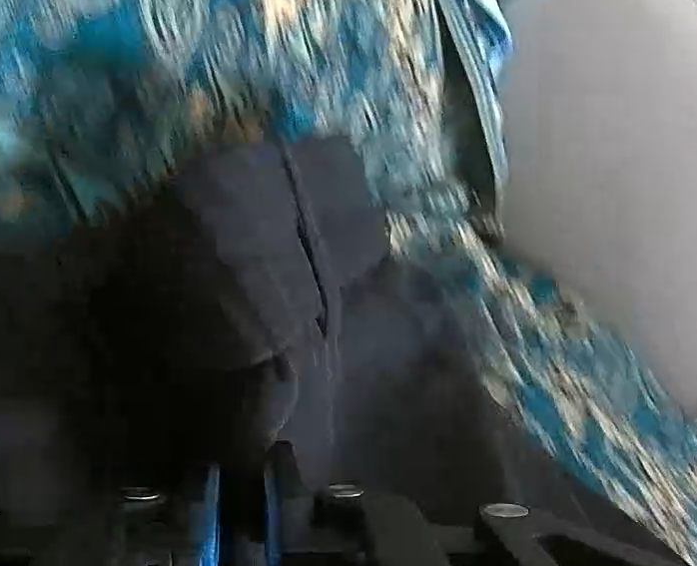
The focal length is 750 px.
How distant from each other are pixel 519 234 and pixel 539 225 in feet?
0.050

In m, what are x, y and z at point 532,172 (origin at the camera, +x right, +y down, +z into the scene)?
(0.126, -0.074, 0.493)

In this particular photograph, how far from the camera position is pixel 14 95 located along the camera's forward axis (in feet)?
0.543

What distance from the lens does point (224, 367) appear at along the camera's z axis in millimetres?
147

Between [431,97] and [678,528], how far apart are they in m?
0.275

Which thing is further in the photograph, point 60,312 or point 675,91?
point 675,91

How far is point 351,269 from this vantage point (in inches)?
7.40

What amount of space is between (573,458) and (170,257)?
237 millimetres

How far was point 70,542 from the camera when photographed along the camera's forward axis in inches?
3.20

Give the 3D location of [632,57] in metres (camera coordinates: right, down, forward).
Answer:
(0.202, -0.155, 0.479)

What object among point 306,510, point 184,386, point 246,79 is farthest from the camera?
point 246,79

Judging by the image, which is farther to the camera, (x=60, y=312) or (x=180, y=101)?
(x=180, y=101)

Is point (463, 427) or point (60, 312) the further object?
point (463, 427)

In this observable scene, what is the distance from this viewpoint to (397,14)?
370 mm

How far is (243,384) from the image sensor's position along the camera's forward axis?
145 mm

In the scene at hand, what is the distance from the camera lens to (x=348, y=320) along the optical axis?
0.595 feet

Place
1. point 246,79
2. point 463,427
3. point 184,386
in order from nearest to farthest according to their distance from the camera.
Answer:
point 184,386 → point 463,427 → point 246,79

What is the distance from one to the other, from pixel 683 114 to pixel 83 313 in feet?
1.455

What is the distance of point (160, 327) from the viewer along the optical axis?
0.500ft

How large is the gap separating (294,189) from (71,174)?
0.064 metres

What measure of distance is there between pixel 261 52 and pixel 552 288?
29.6 cm

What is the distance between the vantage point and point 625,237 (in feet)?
1.568

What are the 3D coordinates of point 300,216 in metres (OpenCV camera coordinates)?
(-0.011, -0.016, 0.177)
